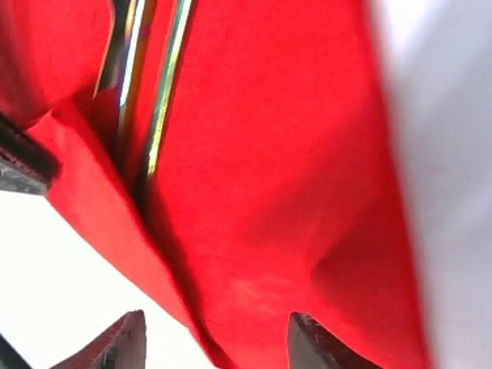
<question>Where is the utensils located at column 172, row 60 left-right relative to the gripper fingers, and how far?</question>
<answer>1.4 cm to the left</answer>
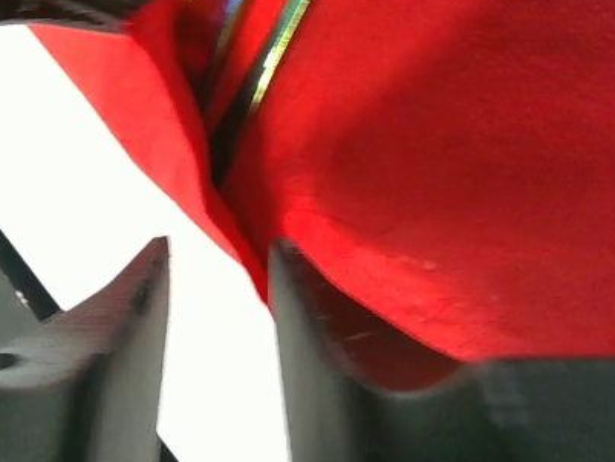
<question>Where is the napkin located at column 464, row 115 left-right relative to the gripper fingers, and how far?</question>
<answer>5.1 cm to the right</answer>
